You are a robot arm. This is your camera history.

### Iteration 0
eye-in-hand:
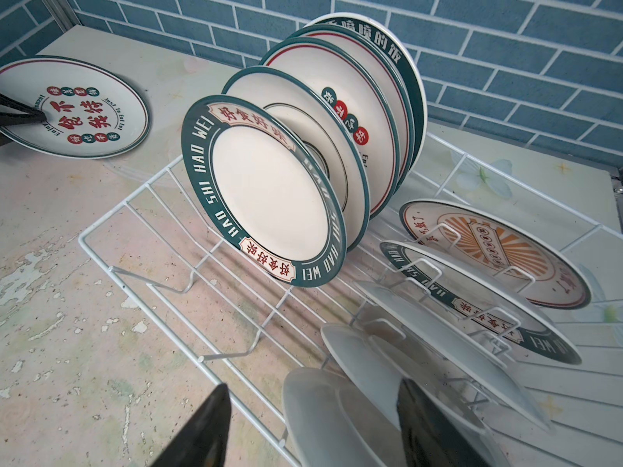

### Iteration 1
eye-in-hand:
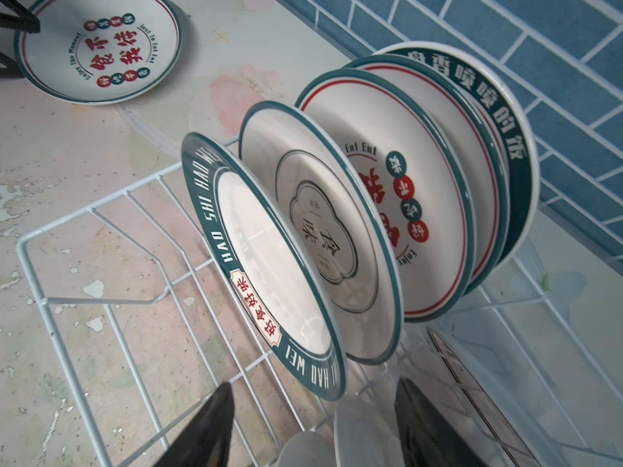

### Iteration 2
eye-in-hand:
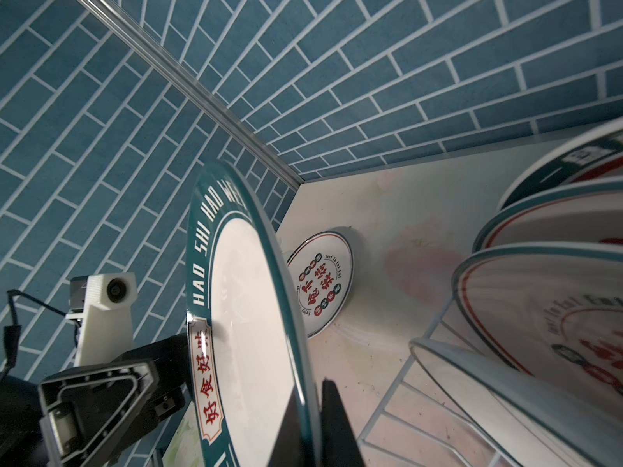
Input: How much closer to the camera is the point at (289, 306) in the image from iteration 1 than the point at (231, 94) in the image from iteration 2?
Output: 383 mm
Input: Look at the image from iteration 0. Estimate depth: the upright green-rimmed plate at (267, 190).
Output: 274 mm
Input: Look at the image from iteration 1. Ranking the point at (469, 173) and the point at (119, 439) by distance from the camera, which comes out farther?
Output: The point at (119, 439)
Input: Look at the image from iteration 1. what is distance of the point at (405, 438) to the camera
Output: 80 mm
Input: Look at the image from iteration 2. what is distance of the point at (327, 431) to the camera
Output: 68 mm
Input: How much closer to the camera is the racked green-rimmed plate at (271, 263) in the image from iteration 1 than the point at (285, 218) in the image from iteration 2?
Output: 503 mm
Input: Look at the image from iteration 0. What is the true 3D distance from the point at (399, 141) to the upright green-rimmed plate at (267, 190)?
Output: 141 mm
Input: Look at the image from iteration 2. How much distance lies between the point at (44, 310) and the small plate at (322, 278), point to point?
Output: 535 mm
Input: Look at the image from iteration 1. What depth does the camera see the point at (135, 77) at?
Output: 374 mm
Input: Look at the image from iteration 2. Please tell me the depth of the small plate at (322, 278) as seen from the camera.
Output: 493 mm
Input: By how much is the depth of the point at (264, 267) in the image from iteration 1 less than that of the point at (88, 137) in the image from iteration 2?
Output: 293 mm
